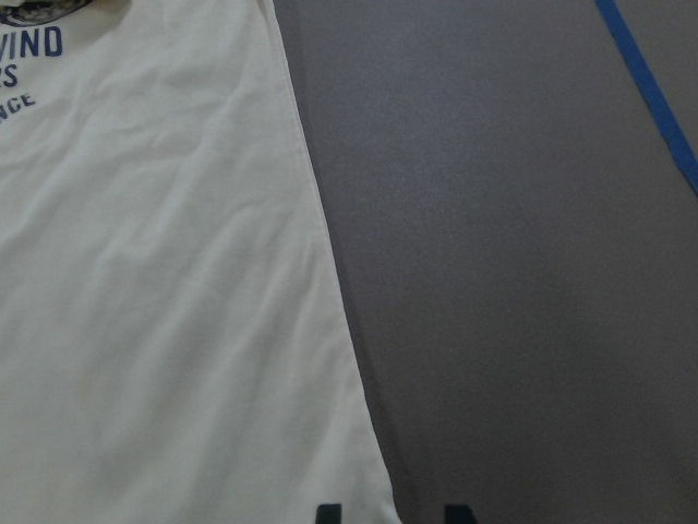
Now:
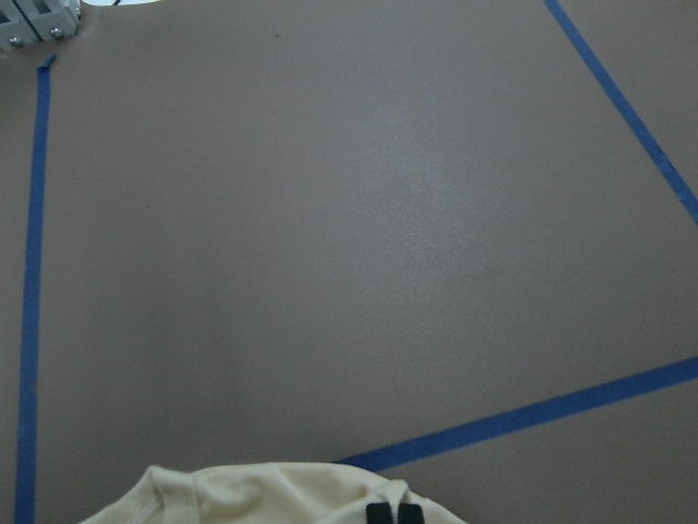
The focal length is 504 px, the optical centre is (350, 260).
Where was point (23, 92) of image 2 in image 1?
out of view
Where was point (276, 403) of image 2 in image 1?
out of view
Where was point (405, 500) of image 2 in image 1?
out of view
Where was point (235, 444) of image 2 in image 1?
out of view
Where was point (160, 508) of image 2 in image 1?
out of view
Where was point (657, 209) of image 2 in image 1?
out of view
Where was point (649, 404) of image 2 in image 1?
out of view
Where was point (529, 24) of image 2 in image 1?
out of view
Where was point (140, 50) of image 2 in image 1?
out of view
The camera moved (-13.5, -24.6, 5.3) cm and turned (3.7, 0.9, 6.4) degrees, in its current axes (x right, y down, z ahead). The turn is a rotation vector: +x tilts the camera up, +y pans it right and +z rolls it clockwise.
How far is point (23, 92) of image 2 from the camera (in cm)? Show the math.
Match in image 1: out of view, so can't triangulate
Depth ≈ 39.1 cm
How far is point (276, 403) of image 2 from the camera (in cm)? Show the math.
Match in image 1: out of view, so can't triangulate
Depth ≈ 26.5 cm
